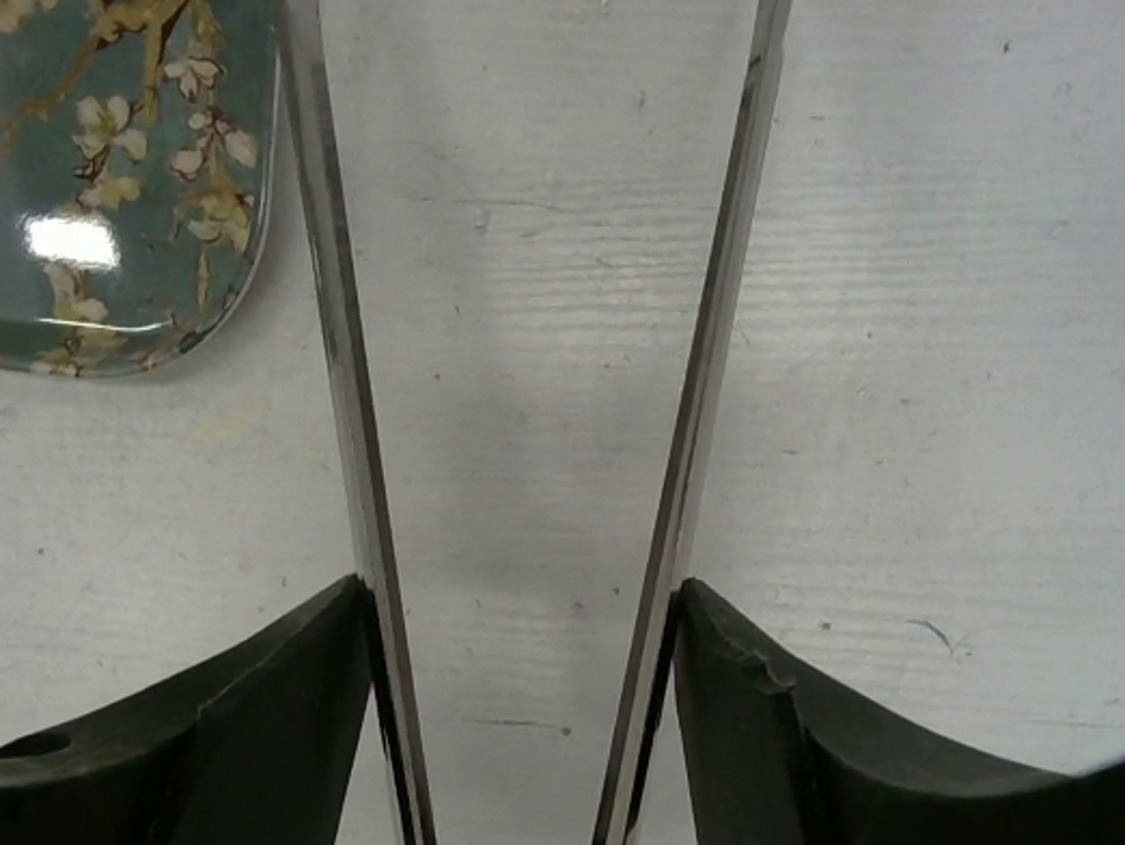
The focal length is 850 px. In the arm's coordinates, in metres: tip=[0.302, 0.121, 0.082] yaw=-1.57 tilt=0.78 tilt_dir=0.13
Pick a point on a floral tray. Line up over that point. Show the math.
Floral tray: pixel (72, 128)
Where the gripper would land: (567, 539)
Offset right in the image: about -0.124 m
Offset up in the image: about 0.102 m
Image right, in the arm's axes = (cos(yaw), sin(yaw)) = (cos(-1.57), sin(-1.57)) = (0.001, -1.000)
Image up, in the arm's axes = (-sin(yaw), cos(yaw)) = (1.000, 0.001)
Move = offset right * image right + offset up * image up = -0.124 * (0.001, -1.000) + 0.102 * (1.000, 0.001) = (0.102, 0.124) m
Target = tip + move = (0.302, 0.121) + (0.102, 0.124) = (0.404, 0.245) m
Length of the move = sqrt(0.102^2 + 0.124^2) = 0.161 m
Lined up before the move (within 0.02 m)? 0.161 >= 0.02, so no
